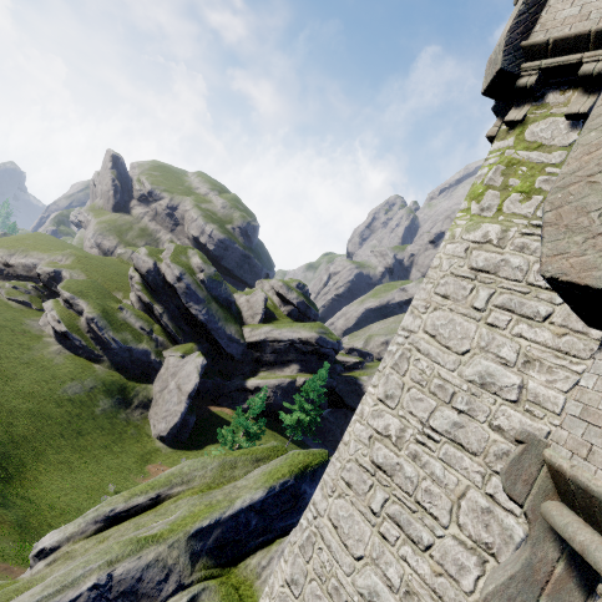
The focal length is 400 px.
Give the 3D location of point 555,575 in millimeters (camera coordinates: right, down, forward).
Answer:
(1844, 2000, 3157)

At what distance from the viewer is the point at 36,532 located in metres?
23.2

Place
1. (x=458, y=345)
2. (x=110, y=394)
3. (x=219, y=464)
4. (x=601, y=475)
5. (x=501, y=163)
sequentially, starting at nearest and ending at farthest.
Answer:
(x=601, y=475) < (x=458, y=345) < (x=501, y=163) < (x=219, y=464) < (x=110, y=394)

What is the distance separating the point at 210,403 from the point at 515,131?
45486 mm

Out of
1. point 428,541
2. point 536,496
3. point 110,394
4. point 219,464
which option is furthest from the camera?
point 110,394

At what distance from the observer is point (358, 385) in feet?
168

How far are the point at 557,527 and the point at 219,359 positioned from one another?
50447mm

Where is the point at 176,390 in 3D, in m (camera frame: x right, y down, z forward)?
(-13.11, 9.24, 40.99)

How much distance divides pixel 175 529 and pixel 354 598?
463 centimetres

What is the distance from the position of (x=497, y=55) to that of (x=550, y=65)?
0.98 m

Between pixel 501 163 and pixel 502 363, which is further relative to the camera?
pixel 501 163

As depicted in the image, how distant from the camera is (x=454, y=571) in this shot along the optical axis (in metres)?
5.59

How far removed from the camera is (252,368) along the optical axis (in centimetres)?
4977

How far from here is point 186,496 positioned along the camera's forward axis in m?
10.6

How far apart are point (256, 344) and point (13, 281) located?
107ft

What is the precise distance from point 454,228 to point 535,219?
1.35 meters

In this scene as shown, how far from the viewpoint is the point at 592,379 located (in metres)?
3.25

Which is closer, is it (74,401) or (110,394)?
(74,401)

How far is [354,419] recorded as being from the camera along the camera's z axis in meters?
7.61

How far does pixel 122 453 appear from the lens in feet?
115

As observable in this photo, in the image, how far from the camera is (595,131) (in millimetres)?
3514

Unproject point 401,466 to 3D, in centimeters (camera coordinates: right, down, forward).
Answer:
(156, 260, 654)
